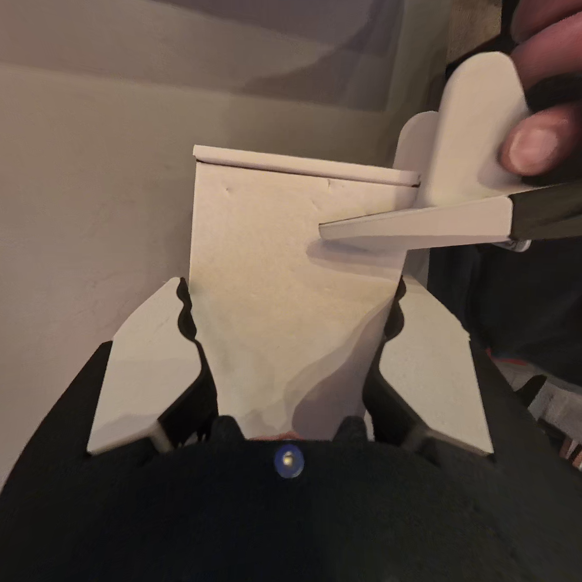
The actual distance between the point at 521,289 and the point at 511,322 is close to 5 cm.
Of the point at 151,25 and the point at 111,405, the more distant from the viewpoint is the point at 151,25.
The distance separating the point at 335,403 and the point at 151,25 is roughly 22 cm.
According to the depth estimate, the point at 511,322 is 29 cm from the camera.
